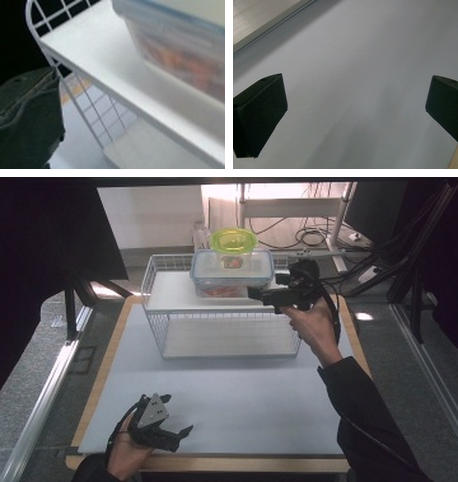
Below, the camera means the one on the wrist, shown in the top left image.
(1) Give the depth of the spot at pixel x=117, y=2 relative to the camera. Use cm.
Solution: The camera is 22.3 centimetres from the spot at pixel x=117, y=2.
(2) How far away from the viewer does the spot at pixel x=87, y=146 sit in cm?
Solution: Close to 50.6 centimetres.
(3) Where along the depth axis is the spot at pixel x=23, y=31, counting from the camera in cm?
Solution: 129.6 centimetres or so.
(4) How much distance lies between the spot at pixel x=219, y=86 and the spot at pixel x=117, y=2, point to point in cm?
Solution: About 8.8 centimetres apart.
(5) Range to the spot at pixel x=189, y=82 in cm?
Solution: About 22.2 centimetres.
(6) Looking at this photo, what's the depth of the spot at pixel x=219, y=86 in cm?
Solution: Roughly 19.1 centimetres from the viewpoint.
(7) Could you check which is nearer to the camera, the spot at pixel x=167, y=127 or the spot at pixel x=111, y=139?
Solution: The spot at pixel x=167, y=127 is closer to the camera.
(8) Estimate the true distance between the spot at pixel x=111, y=139 and the spot at pixel x=23, y=31. Use cm.
Solution: Around 90.7 centimetres, point to point.
